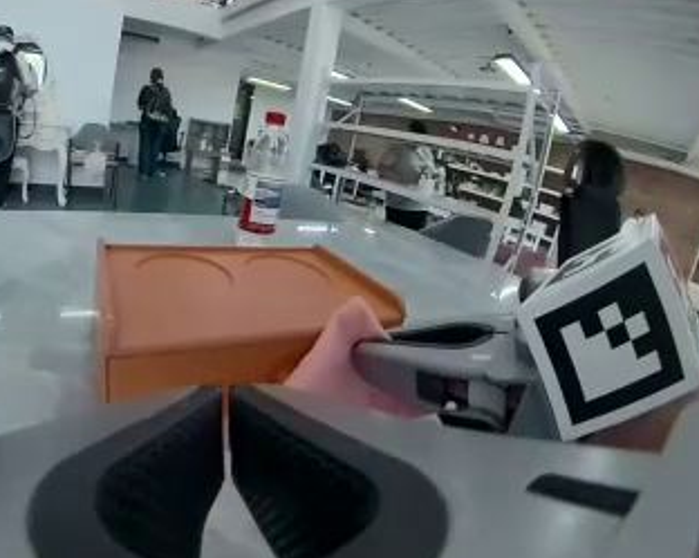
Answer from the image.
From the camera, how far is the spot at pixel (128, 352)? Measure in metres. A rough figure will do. About 0.16 m
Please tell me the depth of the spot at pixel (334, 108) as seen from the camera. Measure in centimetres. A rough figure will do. About 380 cm
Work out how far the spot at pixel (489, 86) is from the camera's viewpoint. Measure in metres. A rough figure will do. About 2.16 m
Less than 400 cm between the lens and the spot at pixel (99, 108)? Yes
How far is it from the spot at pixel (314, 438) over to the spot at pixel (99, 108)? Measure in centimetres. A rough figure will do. About 359 cm
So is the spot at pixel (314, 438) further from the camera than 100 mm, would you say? No
